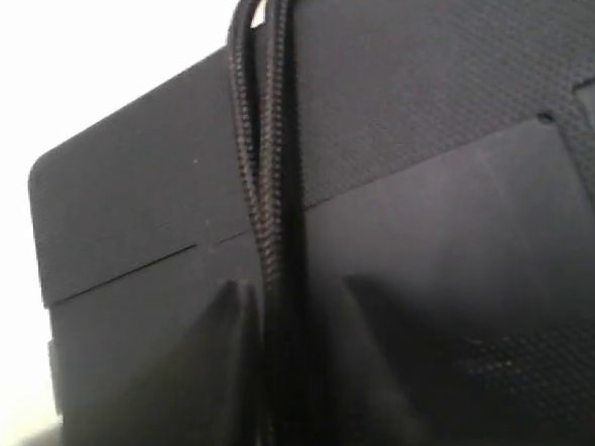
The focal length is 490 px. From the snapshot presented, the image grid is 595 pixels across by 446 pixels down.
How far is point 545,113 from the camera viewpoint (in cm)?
10.6

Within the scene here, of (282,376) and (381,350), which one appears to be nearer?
(381,350)

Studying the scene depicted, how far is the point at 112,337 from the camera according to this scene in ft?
0.541

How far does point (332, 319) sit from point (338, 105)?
5.6 centimetres

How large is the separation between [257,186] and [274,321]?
1.43 inches

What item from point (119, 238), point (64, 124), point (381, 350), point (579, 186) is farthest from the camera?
point (64, 124)

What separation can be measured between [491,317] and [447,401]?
1.92 inches

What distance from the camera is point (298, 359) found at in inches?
4.87

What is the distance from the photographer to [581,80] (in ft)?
0.340

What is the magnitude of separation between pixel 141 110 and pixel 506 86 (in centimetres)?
11.5

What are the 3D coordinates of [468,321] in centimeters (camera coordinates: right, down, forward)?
(3.7, 2.1, 11.0)

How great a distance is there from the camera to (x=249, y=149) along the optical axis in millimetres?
137

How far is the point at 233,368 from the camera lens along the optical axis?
0.306 ft

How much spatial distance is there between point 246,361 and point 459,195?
2.38 inches

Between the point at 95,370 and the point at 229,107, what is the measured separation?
0.324 ft

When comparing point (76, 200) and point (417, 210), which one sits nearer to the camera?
point (417, 210)

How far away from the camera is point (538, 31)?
0.356 feet

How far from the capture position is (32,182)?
0.633ft

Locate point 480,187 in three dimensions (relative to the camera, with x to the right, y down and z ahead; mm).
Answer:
(41, -8, 112)

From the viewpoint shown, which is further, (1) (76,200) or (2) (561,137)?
(1) (76,200)

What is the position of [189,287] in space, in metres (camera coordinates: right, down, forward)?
(-0.033, 0.019, 0.150)

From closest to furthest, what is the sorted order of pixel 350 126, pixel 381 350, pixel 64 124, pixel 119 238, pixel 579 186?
pixel 381 350, pixel 579 186, pixel 350 126, pixel 119 238, pixel 64 124

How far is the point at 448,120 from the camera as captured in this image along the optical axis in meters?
0.117
